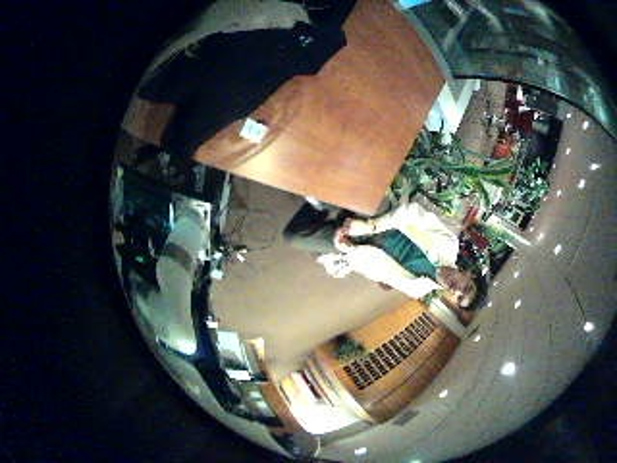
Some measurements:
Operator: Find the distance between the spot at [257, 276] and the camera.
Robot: Looks like 1.095 m.
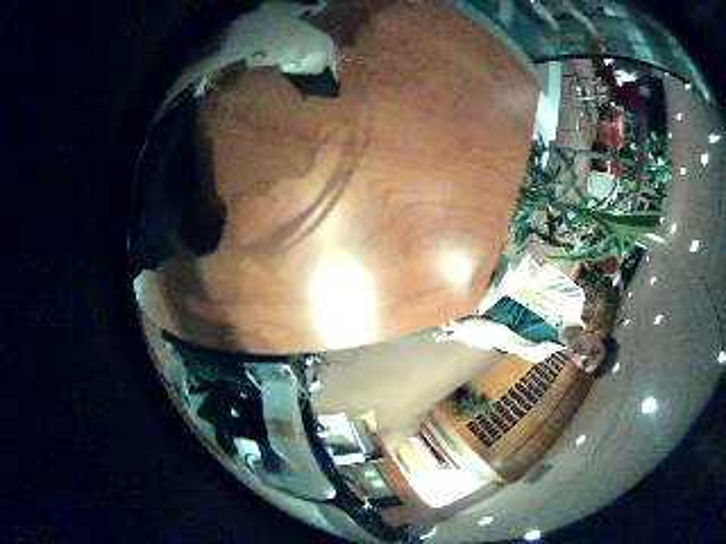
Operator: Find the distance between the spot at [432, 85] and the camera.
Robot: Looks like 0.173 m.
